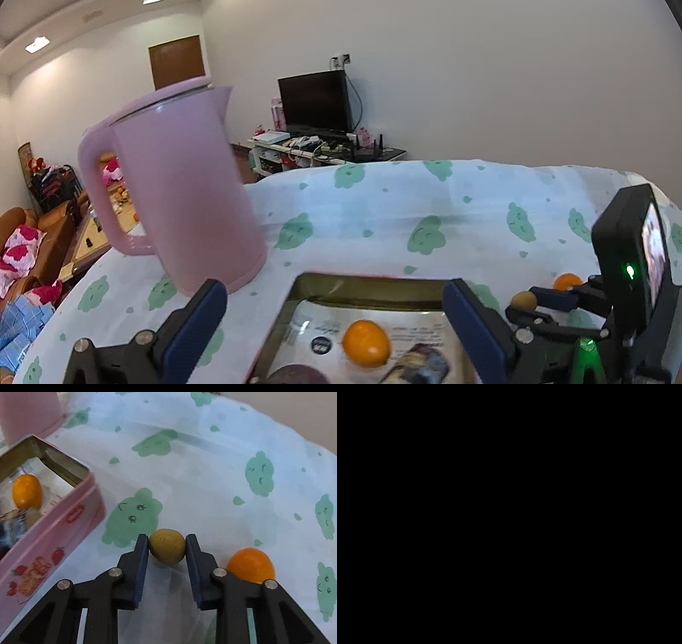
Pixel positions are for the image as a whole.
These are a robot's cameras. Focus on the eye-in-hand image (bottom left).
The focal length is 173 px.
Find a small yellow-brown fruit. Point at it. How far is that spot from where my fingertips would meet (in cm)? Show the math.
Where the fingertips would meet: at (167, 542), depth: about 12.9 cm
Small yellow-brown fruit: at (167, 546), depth: about 10.9 cm
Forward = object depth - fingertip depth = 10.9 - 12.9 = -2.0 cm
Right of the fingertips: about 0.0 cm
Down from the fingertips: about -0.3 cm
Straight-line distance = sqrt(forward^2 + right^2 + down^2) = sqrt((-2.0)^2 + 0.0^2 + (-0.3)^2) = 2.0 cm
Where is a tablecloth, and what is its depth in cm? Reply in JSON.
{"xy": [219, 475], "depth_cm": 19.6}
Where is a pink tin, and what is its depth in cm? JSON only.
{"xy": [50, 546], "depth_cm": 9.8}
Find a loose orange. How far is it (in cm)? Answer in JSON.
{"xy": [250, 564], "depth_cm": 9.9}
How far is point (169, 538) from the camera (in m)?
0.112
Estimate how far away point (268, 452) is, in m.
0.203
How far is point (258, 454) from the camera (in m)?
0.207
